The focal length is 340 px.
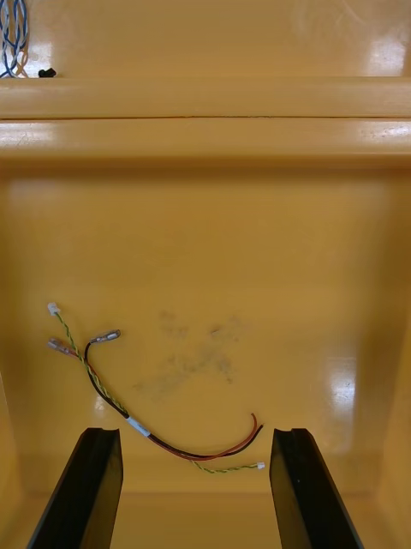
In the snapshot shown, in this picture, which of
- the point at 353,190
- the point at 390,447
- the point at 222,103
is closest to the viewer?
the point at 222,103

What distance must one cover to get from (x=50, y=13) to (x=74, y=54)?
0.88 inches

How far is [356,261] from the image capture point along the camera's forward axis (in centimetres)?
22.6

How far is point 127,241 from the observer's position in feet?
0.73

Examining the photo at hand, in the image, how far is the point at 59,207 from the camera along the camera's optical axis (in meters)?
0.21

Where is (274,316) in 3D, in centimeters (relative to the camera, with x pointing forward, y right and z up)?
(23.8, 5.4, -3.0)

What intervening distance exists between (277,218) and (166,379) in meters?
0.14

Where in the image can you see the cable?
(138, 426)

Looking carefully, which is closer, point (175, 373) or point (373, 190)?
point (373, 190)

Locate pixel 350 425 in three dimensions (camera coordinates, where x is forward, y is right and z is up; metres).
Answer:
(0.266, 0.121, -0.120)

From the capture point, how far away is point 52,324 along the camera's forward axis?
0.24 m

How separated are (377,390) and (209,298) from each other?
0.15m

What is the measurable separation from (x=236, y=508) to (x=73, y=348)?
0.617 ft

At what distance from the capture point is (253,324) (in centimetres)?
23.9

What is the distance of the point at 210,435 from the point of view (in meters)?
0.27

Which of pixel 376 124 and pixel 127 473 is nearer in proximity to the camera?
pixel 376 124

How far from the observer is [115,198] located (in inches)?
8.42

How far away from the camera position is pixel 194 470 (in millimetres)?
278
